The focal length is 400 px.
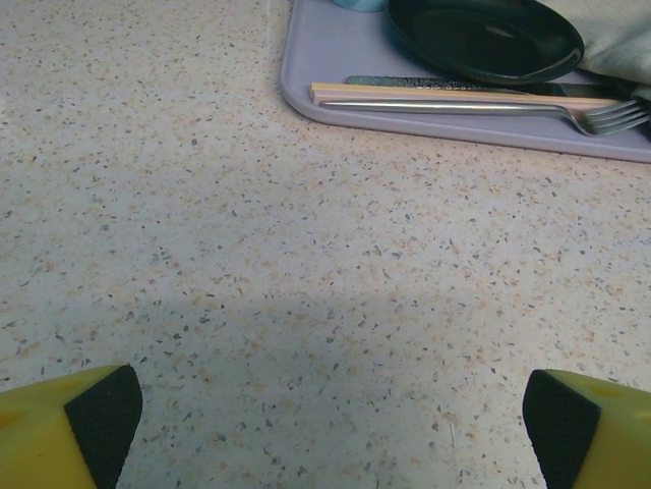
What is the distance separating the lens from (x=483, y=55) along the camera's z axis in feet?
0.956

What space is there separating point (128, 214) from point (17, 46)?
17.2cm

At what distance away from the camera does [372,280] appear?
0.608 feet

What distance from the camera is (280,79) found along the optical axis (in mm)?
255

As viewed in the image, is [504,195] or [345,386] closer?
[345,386]

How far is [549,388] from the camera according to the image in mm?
86

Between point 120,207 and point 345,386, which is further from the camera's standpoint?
point 120,207

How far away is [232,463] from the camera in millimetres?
137

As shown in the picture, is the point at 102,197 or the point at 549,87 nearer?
the point at 102,197

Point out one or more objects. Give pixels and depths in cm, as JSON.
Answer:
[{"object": "tray", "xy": [336, 61], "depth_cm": 27.9}, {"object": "plate", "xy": [483, 36], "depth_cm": 30.8}, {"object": "fork", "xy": [488, 106], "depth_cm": 26.0}]

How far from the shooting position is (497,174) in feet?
0.778

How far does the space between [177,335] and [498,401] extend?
5.24 inches

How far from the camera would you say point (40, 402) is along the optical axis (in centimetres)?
7.4

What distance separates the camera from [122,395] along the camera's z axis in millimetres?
92

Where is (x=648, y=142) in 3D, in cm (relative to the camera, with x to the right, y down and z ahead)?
(21.5, -6.8, 26.1)

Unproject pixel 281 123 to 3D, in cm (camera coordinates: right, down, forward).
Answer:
(-2.7, -7.3, 24.2)

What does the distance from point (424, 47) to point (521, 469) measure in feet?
0.842

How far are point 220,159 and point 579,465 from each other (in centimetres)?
20.0
